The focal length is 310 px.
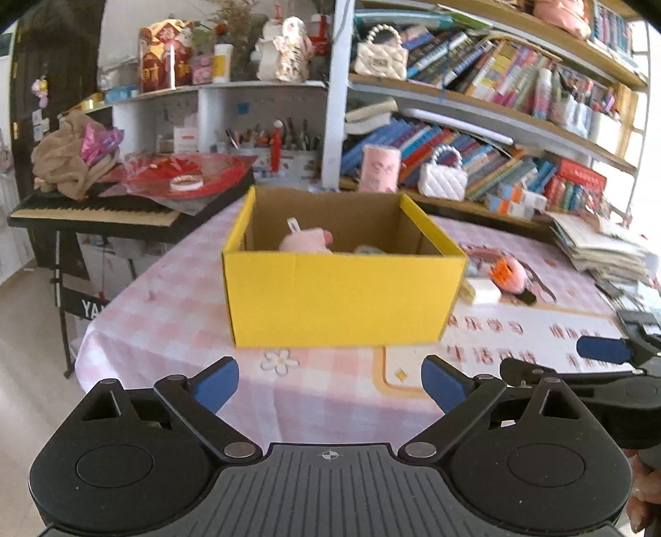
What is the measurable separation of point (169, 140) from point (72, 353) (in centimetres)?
95.1

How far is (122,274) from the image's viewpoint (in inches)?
44.23

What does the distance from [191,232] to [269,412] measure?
40.3 cm

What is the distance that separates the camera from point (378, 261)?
11.02 inches

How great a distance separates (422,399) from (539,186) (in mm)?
807

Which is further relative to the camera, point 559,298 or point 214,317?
point 559,298

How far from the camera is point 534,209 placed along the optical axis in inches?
28.63

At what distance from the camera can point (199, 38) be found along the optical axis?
0.70 m

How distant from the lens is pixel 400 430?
28.9 centimetres

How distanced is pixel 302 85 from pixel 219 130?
358 mm

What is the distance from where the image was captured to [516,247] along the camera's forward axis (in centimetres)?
66.2

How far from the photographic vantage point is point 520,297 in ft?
1.50

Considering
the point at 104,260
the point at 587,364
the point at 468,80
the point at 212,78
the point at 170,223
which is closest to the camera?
the point at 587,364

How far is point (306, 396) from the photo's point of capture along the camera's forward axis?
0.29 m

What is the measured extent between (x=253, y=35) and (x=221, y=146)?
1.260 feet

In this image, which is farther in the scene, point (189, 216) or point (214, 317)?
point (189, 216)

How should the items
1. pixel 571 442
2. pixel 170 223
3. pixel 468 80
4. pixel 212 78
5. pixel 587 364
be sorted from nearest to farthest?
pixel 571 442 → pixel 587 364 → pixel 170 223 → pixel 468 80 → pixel 212 78

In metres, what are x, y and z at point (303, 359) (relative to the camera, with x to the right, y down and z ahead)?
(-0.031, 0.079, 0.323)

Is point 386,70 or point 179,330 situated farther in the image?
point 386,70

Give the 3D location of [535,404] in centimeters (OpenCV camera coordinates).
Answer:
(5.8, 3.4, 6.9)

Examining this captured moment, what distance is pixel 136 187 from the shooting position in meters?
0.61

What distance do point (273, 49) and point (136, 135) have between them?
28.57 inches

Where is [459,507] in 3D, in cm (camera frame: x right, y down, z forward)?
(2.3, 4.0, 4.1)
